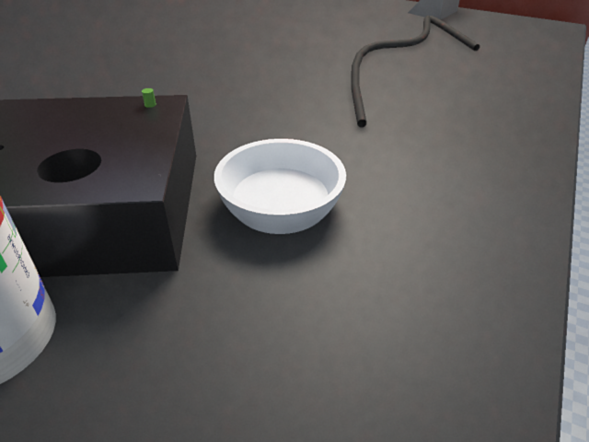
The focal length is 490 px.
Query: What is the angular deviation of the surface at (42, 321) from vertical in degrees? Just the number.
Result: 0
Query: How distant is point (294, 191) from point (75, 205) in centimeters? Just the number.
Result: 12
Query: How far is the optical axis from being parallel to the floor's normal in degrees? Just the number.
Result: 50
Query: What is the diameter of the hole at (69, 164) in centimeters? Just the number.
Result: 3
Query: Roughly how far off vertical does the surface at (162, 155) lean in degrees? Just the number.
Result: 90
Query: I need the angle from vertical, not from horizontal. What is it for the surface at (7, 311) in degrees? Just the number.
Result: 0
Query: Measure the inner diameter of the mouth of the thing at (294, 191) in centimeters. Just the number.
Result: 6
